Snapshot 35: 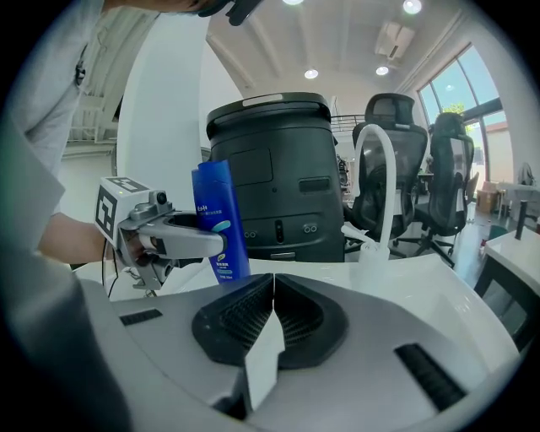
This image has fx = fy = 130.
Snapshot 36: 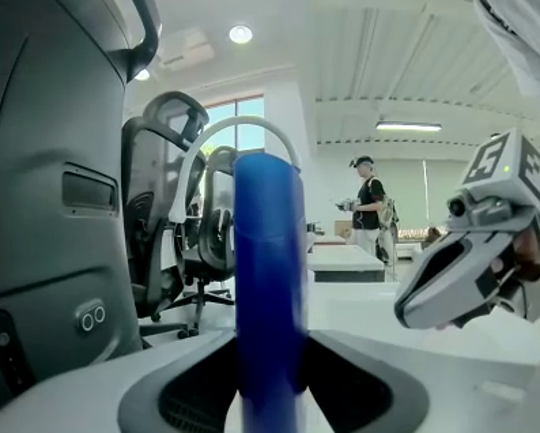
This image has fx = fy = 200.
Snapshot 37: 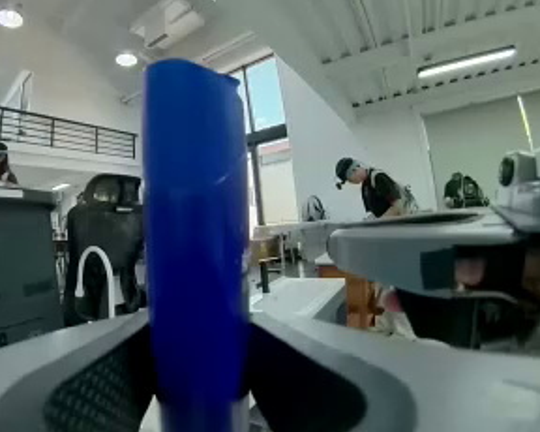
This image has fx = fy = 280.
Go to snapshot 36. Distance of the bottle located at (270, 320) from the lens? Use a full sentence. The camera sees the bottle located at (270, 320) at a depth of 7.7 centimetres.
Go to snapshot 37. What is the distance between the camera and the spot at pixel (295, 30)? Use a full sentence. The range from the camera to the spot at pixel (295, 30) is 238.7 centimetres.
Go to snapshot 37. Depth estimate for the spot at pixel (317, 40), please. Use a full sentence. The distance between the lens and the spot at pixel (317, 40) is 272.3 centimetres.
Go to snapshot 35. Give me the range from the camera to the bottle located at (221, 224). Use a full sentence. From the look of it, the bottle located at (221, 224) is 13.6 centimetres from the camera.
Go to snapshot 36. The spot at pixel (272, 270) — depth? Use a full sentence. From where the picture was taken, the spot at pixel (272, 270) is about 7.8 centimetres away.
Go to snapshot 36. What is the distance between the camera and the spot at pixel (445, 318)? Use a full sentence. The distance from the camera to the spot at pixel (445, 318) is 11.3 centimetres.
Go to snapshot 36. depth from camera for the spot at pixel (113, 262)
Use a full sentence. Measured from the camera, the spot at pixel (113, 262) is 25.9 centimetres away.
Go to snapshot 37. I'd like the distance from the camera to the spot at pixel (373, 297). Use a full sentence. The z-distance from the camera to the spot at pixel (373, 297) is 263.3 centimetres.
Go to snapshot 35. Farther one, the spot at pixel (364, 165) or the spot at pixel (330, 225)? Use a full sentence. Of the spot at pixel (364, 165) and the spot at pixel (330, 225), the more distant from the viewpoint is the spot at pixel (364, 165).
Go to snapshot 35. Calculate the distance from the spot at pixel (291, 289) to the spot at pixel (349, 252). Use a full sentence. A string stretched from the spot at pixel (291, 289) to the spot at pixel (349, 252) would measure 113.3 centimetres.
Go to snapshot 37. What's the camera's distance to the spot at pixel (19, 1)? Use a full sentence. The camera depth at the spot at pixel (19, 1) is 299.9 centimetres.
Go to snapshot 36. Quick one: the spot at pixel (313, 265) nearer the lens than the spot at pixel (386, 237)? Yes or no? yes
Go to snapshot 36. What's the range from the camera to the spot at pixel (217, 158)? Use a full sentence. Along the camera's viewing axis, the spot at pixel (217, 158) is 120.8 centimetres out.
